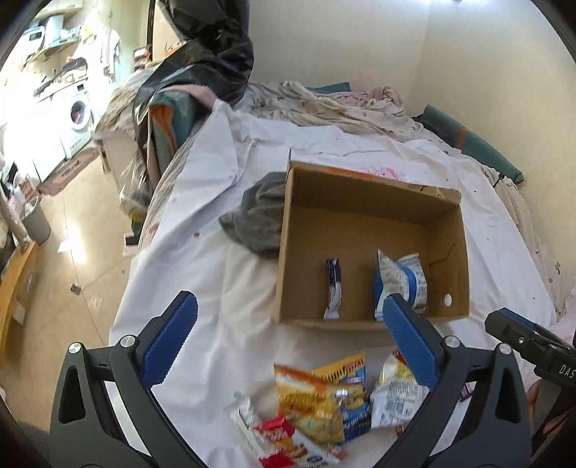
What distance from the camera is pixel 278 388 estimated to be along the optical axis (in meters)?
0.182

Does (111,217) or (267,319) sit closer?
(267,319)

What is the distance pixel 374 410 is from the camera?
183 mm

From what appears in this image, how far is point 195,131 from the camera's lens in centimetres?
47.5

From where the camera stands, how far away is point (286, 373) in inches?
7.53

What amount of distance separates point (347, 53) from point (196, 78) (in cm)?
135.4

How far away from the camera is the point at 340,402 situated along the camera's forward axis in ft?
0.539

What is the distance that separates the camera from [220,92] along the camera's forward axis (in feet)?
1.963

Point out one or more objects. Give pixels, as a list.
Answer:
- washing machine (81, 115)
- red-and-white wrapper (274, 432)

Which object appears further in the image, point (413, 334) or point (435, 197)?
point (435, 197)

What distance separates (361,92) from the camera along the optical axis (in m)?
1.423

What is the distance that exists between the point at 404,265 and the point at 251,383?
27.4 cm

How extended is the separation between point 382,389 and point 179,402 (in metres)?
0.244

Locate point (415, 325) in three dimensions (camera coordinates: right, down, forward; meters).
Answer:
(0.051, 0.038, 0.073)

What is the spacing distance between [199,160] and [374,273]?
16.85 inches

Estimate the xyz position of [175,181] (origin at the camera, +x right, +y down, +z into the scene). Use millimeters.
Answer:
(-244, -105, 422)

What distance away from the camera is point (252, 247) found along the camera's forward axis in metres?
0.346

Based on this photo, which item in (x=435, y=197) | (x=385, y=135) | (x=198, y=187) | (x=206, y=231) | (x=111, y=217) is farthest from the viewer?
(x=111, y=217)
